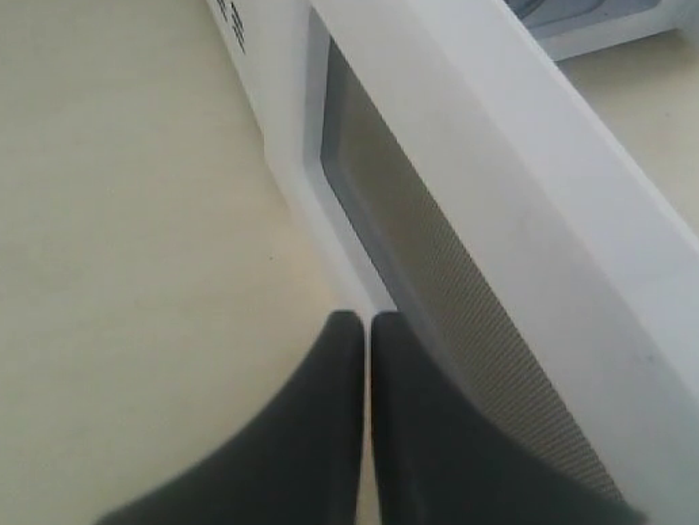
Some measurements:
Question: Point (310, 282) and point (222, 434): distance (inches)?
Answer: Roughly 4.0 inches in a straight line.

Question: What's the extra depth of point (310, 282) beyond point (121, 475) (inches)?
Answer: 2.2 inches.

Question: Measure how far point (686, 286) and point (23, 456) are from each other. I need it in inches.
Answer: 13.4 inches

Question: From the camera's point of view, is point (23, 456) or point (416, 40) farther away?
Answer: Probably point (23, 456).

